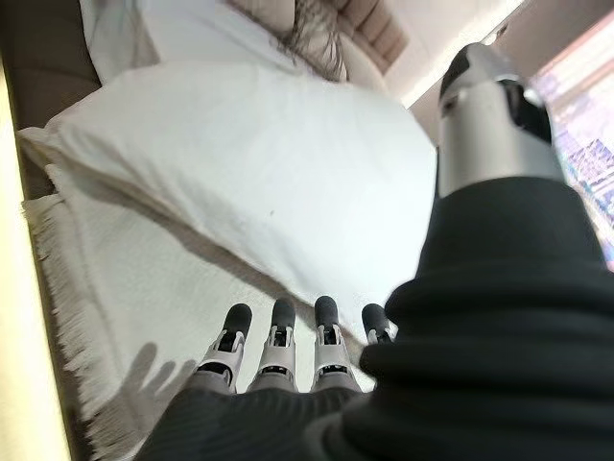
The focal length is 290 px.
How far is point [386, 68] from where the picture was taken?
Answer: 1.99 metres
More than 4 metres between the camera and point [569, 38]? Return a boolean.
Answer: false
How far does point [101, 156] lie from the point of view of this shot?
Answer: 0.37 metres
So how far away from us is point [264, 32] in this picture?
Answer: 1.03 metres
How much larger is the depth of point [440, 56] than that of point [350, 57]?
Answer: 0.97 metres
How far from the camera would you say point [199, 138] is?
Answer: 0.39 metres
Between point [440, 56] and point [264, 32], what's the distance?
Answer: 1.95 metres
